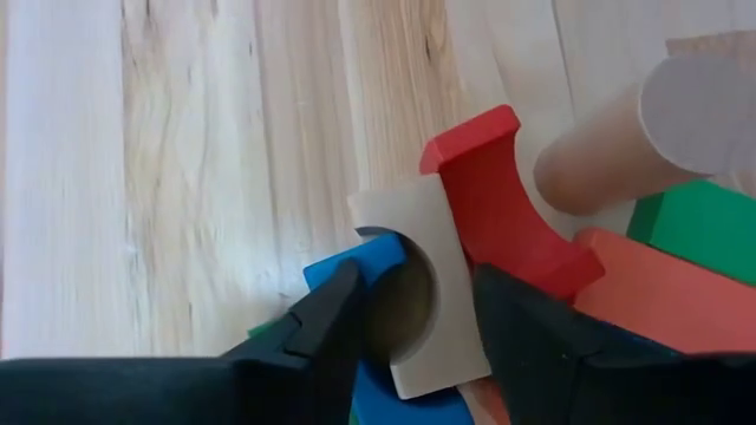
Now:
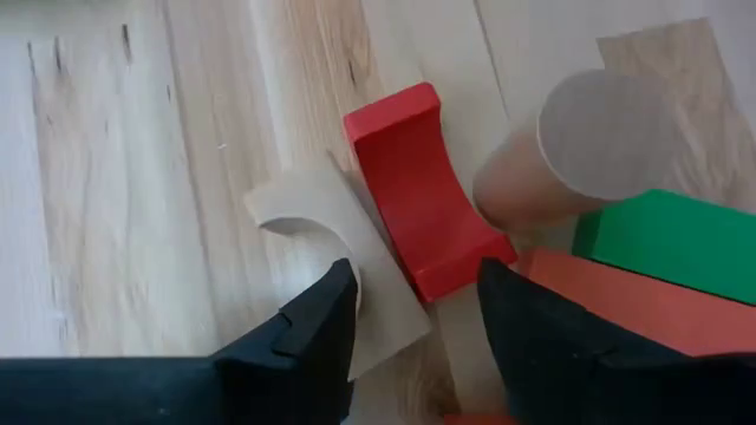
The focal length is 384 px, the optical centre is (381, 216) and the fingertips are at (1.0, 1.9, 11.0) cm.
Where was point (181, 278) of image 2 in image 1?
[246, 225]
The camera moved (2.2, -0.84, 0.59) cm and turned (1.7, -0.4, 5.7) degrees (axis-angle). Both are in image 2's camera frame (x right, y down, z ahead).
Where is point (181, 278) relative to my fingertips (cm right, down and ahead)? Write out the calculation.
In image 1: (246, 225)
Lens distortion: small
With the camera's turn undone = (246, 225) rotated by (-1.7, 0.4, -5.7) degrees = (251, 250)
Disparity in x = 251 − 181 = 70 px
Pixels from centre = 251 − 381 = -130 px
Depth = (focal length × move right − pixels from centre × move ahead) ÷ disparity = (384 × 2.2 − (-130) × 0.59) ÷ 70 = (844.8 − (-76.7)) ÷ 70 = 921.5 ÷ 70 = 13.2 cm
Right of the camera = (x − centre x) × depth ÷ focal length = (181 − 381) × 13.2 ÷ 384 = -6.9 cm
Down from the camera = (y − centre y) × depth ÷ focal length = (278 − 216) × 13.2 ÷ 384 = 2.1 cm
From the fingertips = (right, down, depth) − fingertips = (-6.9, 2.1, 13.2) − (1.0, 1.9, 11.0) = (-7.9, 0.2, 2.2) cm
If I closed now, would that point be between the fingertips? no
